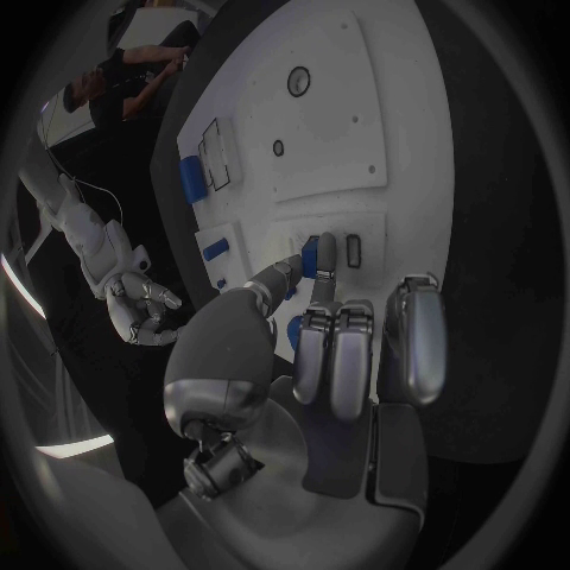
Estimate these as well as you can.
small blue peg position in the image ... (314, 257)
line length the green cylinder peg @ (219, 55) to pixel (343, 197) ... Not visible.
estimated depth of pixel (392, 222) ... 10.7 cm.
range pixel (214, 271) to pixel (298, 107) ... 27.5 cm.
